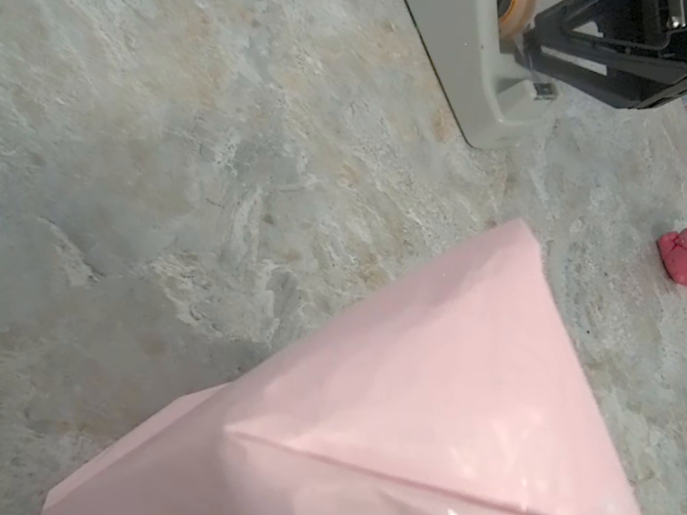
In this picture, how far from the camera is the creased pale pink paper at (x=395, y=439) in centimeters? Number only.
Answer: 9.6
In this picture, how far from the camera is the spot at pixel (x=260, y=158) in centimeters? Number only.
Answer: 26.7
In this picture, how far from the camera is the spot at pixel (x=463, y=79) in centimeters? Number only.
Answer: 35.4
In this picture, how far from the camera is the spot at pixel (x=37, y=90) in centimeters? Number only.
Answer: 21.8
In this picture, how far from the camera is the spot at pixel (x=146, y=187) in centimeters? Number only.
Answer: 23.0
